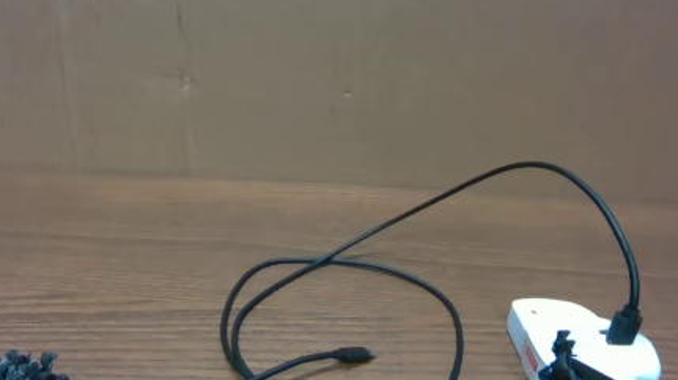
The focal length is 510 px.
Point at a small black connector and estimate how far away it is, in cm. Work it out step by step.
Location: (626, 321)
Edge pixels: (617, 345), (632, 307)
Apparent size = √((632 − 617)² + (345 − 307)²) = 41 px
True size ≈ 2.4 cm
Depth = focal length × true size ÷ apparent size = 510 × 2.4 ÷ 41 = 29.9 cm
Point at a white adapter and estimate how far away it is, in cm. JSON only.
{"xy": [543, 316], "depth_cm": 36.3}
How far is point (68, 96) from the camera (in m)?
0.625
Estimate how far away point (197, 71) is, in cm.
60.0
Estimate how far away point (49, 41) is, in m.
0.600
